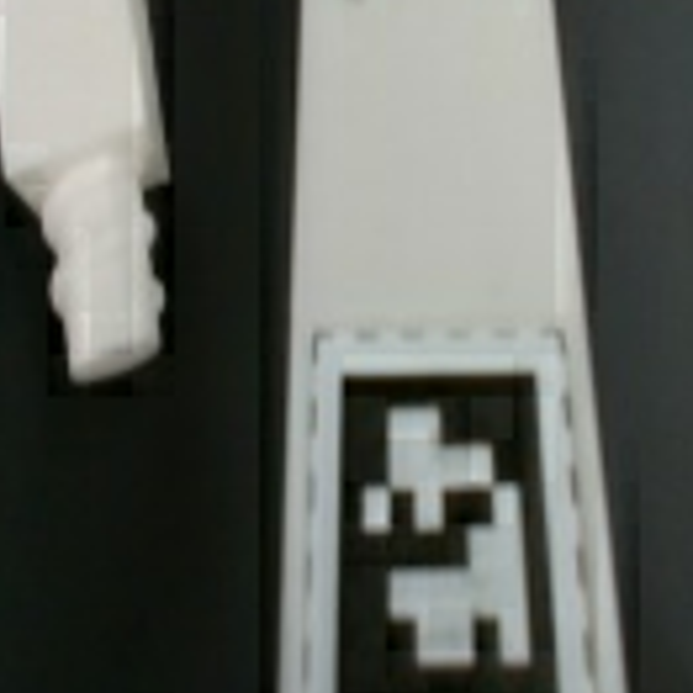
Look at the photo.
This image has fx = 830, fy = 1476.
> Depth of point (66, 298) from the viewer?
It's 7.4 inches away.
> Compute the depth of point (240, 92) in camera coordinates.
Roughly 8.6 inches.
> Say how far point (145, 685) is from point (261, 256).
About 2.6 inches, straight-line.
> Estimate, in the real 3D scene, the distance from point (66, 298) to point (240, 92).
Roughly 2.2 inches.
